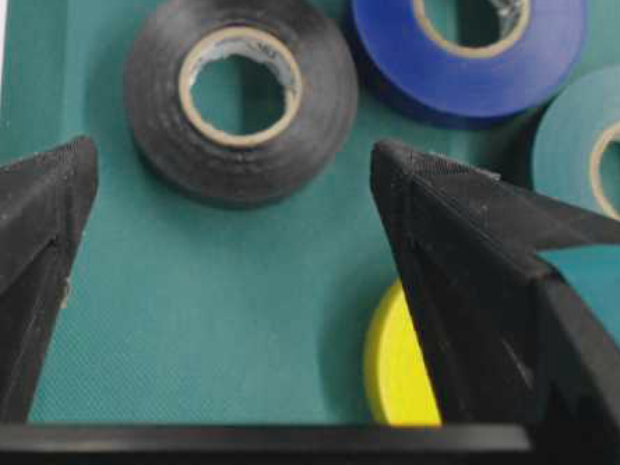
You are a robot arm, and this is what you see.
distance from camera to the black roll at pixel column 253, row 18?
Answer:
around 27.2 cm
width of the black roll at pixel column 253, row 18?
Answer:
around 6.8 cm
